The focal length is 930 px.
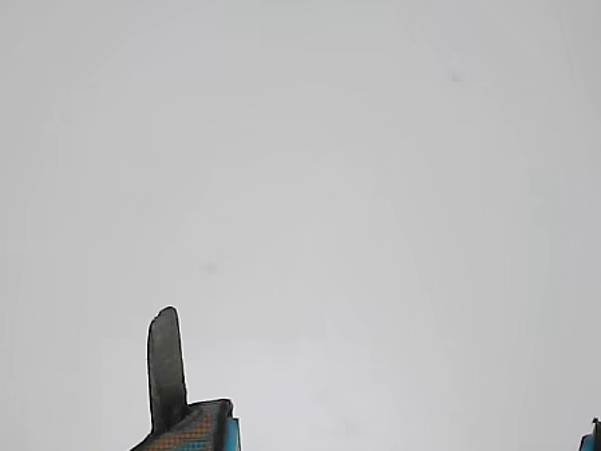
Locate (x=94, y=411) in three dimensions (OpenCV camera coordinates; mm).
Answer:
(-67, 60, 289)

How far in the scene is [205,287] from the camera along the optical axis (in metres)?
0.31

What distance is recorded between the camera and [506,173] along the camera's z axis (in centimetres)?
33.2

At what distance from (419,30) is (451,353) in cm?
13.7

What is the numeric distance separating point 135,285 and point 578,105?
18.3 centimetres

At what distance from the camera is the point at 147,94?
13.67 inches

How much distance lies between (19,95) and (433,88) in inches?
6.39

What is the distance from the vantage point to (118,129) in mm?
340

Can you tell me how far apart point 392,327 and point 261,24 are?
13.7 centimetres

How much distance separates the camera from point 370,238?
12.56 inches

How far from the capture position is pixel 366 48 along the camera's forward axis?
358mm

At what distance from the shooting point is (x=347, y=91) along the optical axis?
13.71 inches

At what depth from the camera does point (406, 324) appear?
30.4cm

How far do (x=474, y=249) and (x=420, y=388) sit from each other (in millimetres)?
55

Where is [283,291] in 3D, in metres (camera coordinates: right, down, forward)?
(-0.006, 0.022, 0.310)

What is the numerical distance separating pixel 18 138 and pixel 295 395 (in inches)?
5.73

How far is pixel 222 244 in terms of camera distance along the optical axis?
0.32m

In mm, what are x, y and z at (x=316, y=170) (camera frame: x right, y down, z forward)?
(6, -20, 332)
